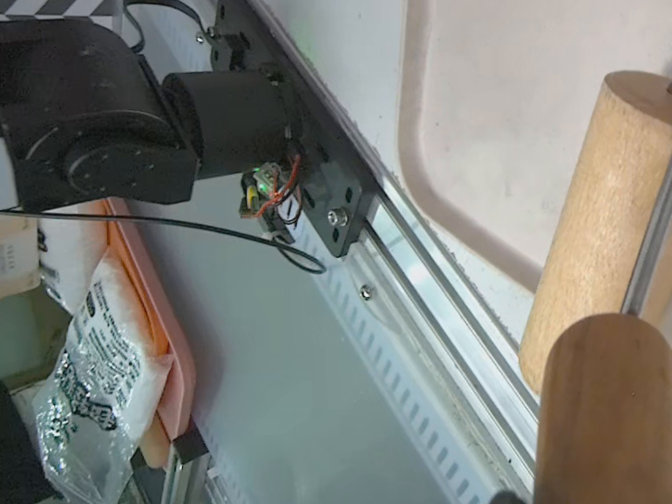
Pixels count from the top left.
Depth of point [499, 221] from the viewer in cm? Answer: 28.9 cm.
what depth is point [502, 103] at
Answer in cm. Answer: 26.5 cm.
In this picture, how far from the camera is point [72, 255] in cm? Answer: 84.8 cm.
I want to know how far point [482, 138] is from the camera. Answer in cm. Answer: 28.4 cm.
